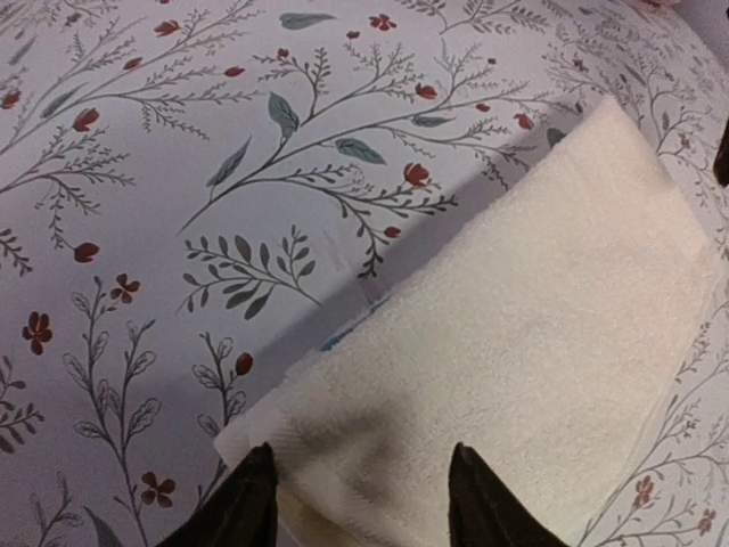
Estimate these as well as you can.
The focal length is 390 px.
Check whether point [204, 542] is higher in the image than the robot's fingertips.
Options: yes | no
no
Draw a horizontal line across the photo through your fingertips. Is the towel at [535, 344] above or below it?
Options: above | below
above
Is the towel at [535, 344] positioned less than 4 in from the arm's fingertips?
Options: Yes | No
Yes
